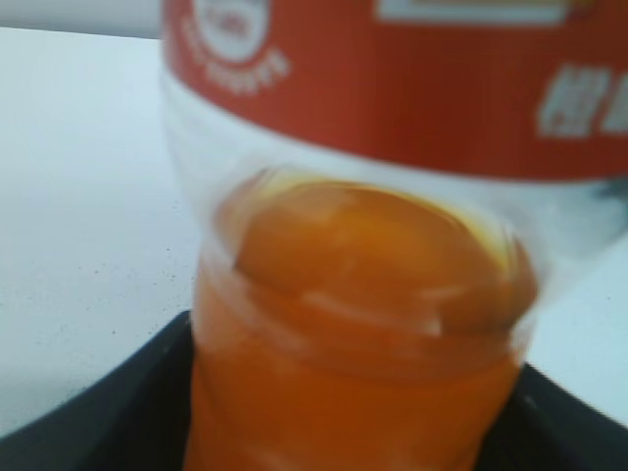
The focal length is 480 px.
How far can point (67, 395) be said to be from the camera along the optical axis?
14.4 cm

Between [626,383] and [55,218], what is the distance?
230 millimetres

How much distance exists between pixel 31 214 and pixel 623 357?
243 millimetres

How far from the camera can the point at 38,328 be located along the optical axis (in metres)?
0.163

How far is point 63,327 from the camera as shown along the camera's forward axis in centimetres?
16.4

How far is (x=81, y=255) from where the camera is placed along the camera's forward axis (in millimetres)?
194

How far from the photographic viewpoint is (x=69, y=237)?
0.202 metres

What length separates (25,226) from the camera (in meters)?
0.205

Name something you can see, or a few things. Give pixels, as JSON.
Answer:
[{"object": "bottle", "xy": [363, 325]}]

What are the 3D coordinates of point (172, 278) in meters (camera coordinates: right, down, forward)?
(-0.055, 0.023, 0.189)

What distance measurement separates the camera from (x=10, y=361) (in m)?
0.151

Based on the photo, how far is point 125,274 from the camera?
187 millimetres

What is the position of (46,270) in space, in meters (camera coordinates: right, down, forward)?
(-0.102, 0.019, 0.185)
